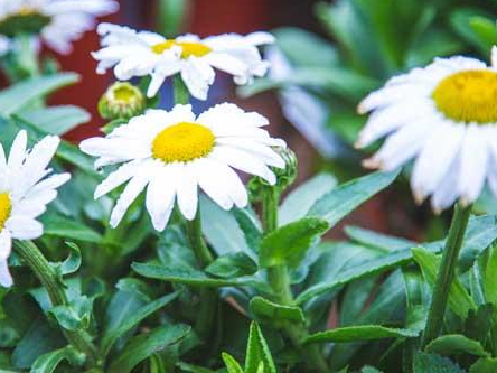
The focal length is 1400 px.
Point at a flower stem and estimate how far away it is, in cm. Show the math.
Location: (446, 273)
Edges: (424, 346), (462, 206)
Span in the image = sqrt((462 - 424)^2 + (346 - 206)^2) = 145 px
True span ≈ 4.6 cm
Distance from the camera = focal length * true span / span in the image = 1400 * 4.6 / 145 = 44.4 cm
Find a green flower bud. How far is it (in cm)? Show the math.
Location: (121, 102)
Edges: (99, 108), (143, 95)
Span in the image = sqrt((143 - 99)^2 + (108 - 95)^2) = 46 px
True span ≈ 1.7 cm
Distance from the camera = focal length * true span / span in the image = 1400 * 1.7 / 46 = 51.7 cm
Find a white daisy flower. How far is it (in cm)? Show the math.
Location: (185, 159)
Edges: (97, 166), (283, 146)
Span in the image = sqrt((283 - 97)^2 + (166 - 146)^2) = 187 px
True span ≈ 5.9 cm
Distance from the camera = focal length * true span / span in the image = 1400 * 5.9 / 187 = 44.2 cm
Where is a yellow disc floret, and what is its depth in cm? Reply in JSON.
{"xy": [478, 96], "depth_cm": 40.4}
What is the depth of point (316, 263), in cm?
53.5
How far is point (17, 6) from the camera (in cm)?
60.9
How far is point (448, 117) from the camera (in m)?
0.40
